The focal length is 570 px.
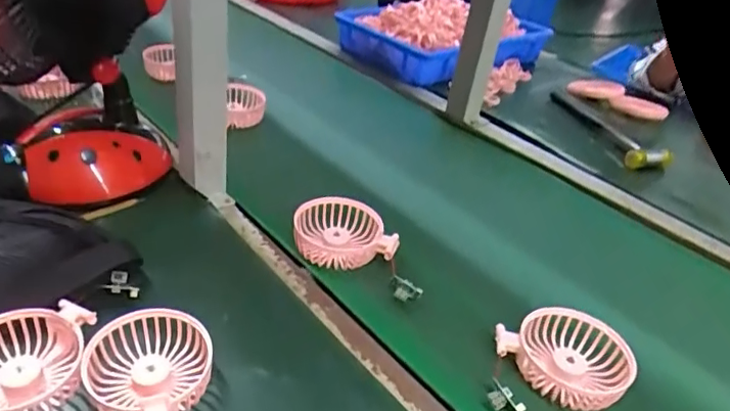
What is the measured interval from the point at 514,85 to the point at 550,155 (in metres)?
0.245

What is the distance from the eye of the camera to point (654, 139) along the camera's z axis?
98.1 cm

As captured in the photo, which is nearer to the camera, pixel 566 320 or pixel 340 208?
pixel 566 320

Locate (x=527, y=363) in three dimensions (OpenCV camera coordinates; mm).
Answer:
(131, 129, 473)

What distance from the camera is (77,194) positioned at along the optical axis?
582mm

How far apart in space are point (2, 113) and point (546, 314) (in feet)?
1.990

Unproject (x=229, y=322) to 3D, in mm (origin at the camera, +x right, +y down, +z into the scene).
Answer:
(-116, 100, 476)

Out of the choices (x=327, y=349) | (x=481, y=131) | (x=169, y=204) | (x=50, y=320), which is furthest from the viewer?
(x=481, y=131)

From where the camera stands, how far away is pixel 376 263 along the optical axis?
0.558m

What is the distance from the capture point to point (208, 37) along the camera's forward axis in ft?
1.921

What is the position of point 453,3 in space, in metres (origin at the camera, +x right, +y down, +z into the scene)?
(0.158, -0.366, 1.053)

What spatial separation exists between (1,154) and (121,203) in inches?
5.22

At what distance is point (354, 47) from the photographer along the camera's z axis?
1.051 m

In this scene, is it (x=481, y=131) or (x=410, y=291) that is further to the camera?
(x=481, y=131)

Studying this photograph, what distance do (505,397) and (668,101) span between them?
0.723 meters

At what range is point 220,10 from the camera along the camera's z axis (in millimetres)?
530

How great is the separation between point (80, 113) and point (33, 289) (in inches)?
9.52

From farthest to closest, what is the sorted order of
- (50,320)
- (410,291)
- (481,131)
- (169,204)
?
(481,131)
(169,204)
(410,291)
(50,320)

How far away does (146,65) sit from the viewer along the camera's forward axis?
881 mm

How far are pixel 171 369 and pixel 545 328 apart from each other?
312 millimetres

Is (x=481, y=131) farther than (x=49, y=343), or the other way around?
(x=481, y=131)

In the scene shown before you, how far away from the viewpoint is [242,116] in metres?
0.772

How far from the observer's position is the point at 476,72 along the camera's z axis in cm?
82.6
